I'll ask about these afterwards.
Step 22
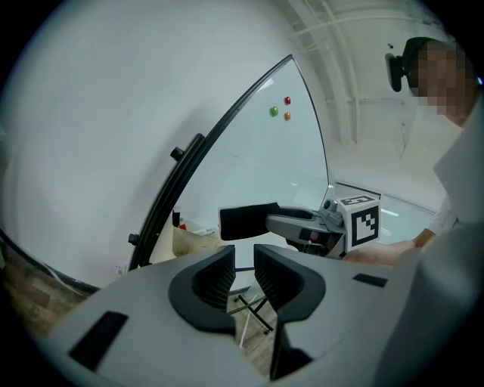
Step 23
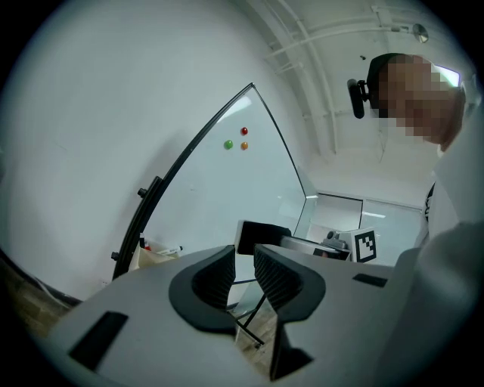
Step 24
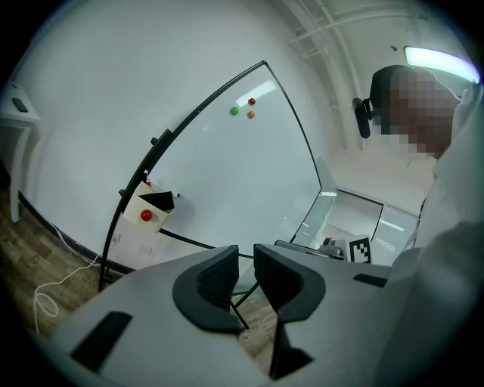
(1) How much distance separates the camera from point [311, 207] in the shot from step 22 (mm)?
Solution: 791
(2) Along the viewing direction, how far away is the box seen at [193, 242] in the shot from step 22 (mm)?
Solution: 200
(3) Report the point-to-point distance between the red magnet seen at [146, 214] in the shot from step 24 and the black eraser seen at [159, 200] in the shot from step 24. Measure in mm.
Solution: 52
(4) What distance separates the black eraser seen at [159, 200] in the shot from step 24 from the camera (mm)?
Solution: 274
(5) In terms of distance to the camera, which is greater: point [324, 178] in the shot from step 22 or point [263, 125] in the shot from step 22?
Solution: point [324, 178] in the shot from step 22
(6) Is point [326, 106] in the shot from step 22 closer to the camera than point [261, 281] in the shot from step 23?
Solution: no
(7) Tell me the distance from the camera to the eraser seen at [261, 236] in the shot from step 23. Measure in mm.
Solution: 178
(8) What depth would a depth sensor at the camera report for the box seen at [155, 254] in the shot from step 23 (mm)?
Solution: 221
